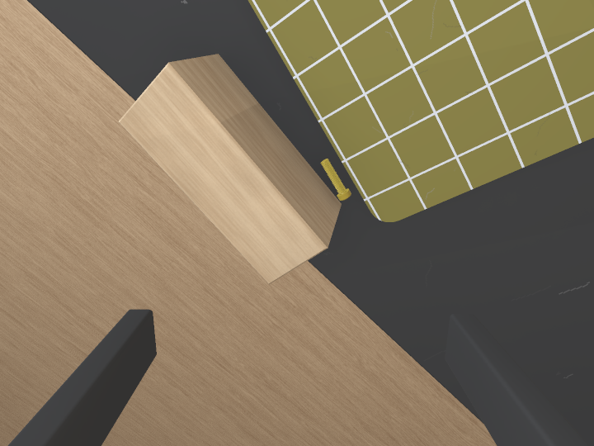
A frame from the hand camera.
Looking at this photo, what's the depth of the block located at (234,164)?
The depth is 17.4 centimeters.
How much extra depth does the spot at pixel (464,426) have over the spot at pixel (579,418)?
The gap is 109.4 centimeters.
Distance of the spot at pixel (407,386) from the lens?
Roughly 133.1 centimeters.
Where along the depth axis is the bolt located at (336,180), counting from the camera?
I'd estimate 21.8 centimeters.
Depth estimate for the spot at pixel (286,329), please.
Close to 134.0 centimeters.
